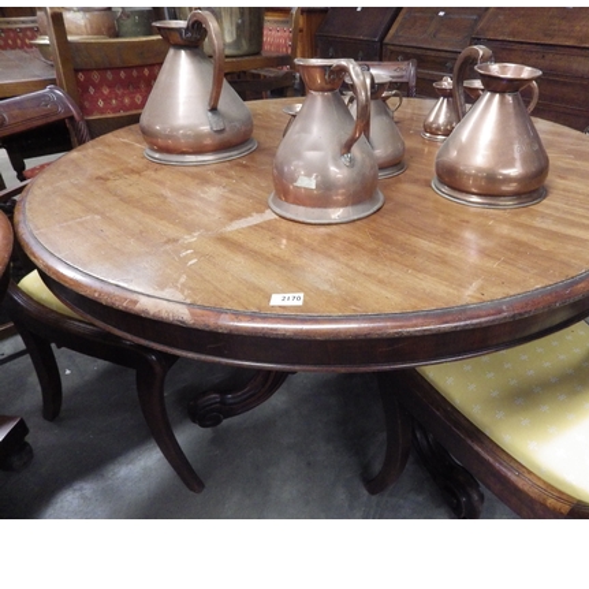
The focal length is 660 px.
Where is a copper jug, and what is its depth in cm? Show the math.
Position in the image: (327, 151)
Endpoints: (321, 223), (334, 59)
Apparent size = √((334 − 321)² + (223 − 59)²) = 165 px
Actual size ≈ 30.2 cm
Depth = focal length × actual size ÷ apparent size = 660 × 30.2 ÷ 165 = 120.8 cm
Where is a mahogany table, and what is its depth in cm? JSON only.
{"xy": [332, 274], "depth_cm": 108.0}
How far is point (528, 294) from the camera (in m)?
1.029
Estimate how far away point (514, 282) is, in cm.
105.6
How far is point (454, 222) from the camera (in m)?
1.254
